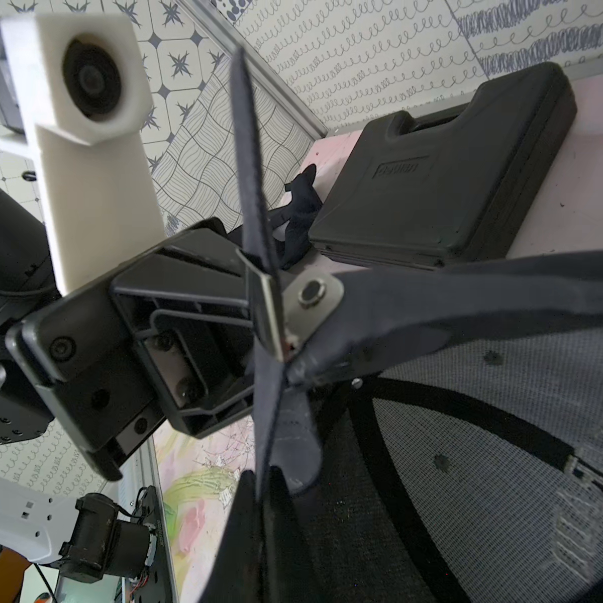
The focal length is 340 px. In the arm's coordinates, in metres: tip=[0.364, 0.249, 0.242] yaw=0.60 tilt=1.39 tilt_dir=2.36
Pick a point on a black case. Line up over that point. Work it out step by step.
Black case: pixel (439, 181)
Going straight down, the gripper lands at: (537, 602)
Offset right in the image ≈ 0.093 m (measured in the arm's xy plane; from this camera angle, the point appears left of the landing spot)
Offset up in the image ≈ 0.274 m
Image right, in the arm's axes = (cos(yaw), sin(yaw)) = (cos(0.60), sin(0.60)) = (0.825, 0.565)
Image up, in the arm's axes = (-sin(yaw), cos(yaw)) = (-0.565, 0.825)
Move = offset right × image right + offset up × image up = 0.093 × (0.825, 0.565) + 0.274 × (-0.565, 0.825) = (-0.078, 0.279) m
New position = tip + move = (0.364, 0.249) + (-0.078, 0.279) = (0.286, 0.528) m
Distance to move = √((-0.078)² + 0.279²) = 0.290 m
Lined up before moving (within 0.02 m)? 0.290 ≥ 0.02, so no
